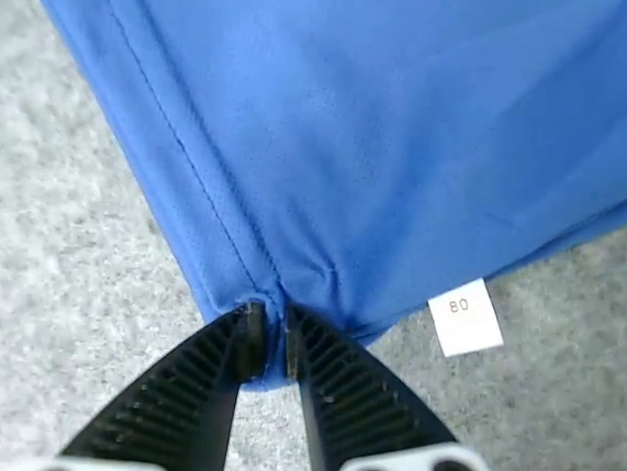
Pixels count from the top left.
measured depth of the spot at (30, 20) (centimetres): 12.6
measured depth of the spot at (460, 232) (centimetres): 12.8
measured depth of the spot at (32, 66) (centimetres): 12.8
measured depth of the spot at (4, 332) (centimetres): 14.2
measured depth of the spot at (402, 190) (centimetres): 12.8
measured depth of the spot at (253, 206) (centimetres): 12.8
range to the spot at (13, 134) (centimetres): 13.1
